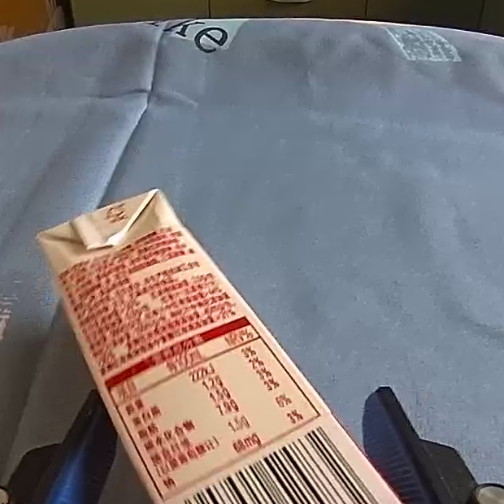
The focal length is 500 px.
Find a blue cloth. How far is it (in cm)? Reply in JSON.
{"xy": [401, 197], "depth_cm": 20.9}
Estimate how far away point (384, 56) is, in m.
0.27
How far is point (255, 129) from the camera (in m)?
0.24
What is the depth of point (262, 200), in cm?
20.9
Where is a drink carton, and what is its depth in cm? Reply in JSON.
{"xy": [214, 402], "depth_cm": 9.2}
